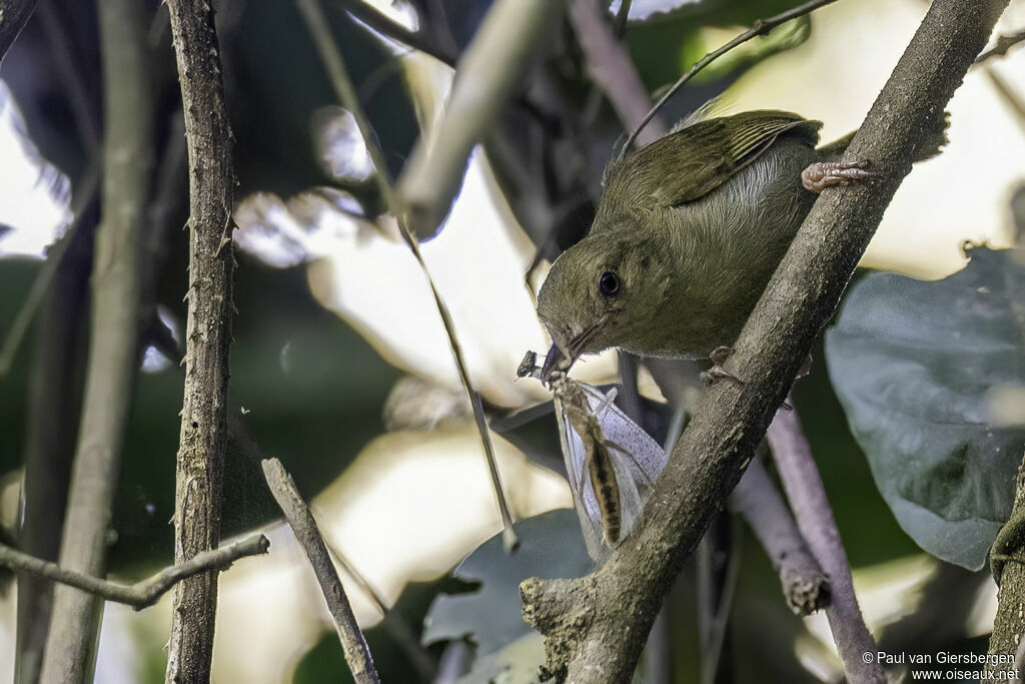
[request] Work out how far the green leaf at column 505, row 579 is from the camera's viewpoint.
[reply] 28.9 centimeters
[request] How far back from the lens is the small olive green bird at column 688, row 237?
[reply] 28.1 centimeters
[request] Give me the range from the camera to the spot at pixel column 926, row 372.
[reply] 28.5 centimeters
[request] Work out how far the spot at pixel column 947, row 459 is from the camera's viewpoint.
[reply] 27.7 centimeters
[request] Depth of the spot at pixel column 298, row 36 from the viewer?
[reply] 30.7 centimeters
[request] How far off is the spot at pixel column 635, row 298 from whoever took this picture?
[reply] 27.4 centimeters
